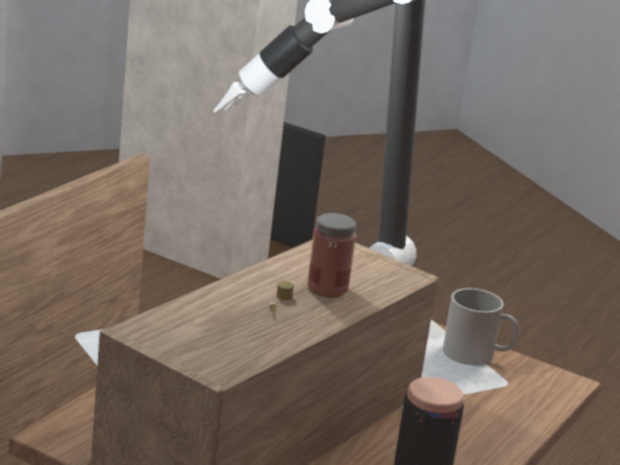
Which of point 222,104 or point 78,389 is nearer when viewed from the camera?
point 222,104

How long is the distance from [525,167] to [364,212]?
0.865m

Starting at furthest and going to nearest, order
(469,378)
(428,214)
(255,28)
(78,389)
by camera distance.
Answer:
(428,214), (255,28), (78,389), (469,378)

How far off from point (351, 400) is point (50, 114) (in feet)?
11.135

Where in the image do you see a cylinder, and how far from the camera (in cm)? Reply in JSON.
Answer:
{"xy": [285, 291], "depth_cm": 214.5}

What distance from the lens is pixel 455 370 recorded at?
2461 millimetres

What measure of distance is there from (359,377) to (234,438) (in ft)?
0.965

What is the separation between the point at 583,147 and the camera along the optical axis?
5420mm

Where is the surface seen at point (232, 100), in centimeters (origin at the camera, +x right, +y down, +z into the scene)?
(-14.1, -23.8, 262.3)

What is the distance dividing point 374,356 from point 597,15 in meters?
3.374

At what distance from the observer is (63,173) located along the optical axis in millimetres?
5241

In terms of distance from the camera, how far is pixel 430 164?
576.8cm

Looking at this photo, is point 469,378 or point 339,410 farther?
point 469,378

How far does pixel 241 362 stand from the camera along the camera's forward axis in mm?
1966

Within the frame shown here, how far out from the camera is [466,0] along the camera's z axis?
19.498 feet

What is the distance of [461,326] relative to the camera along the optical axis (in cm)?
246.3

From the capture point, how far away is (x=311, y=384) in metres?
2.071

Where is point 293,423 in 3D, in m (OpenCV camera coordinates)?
(-0.024, 0.272, 2.067)
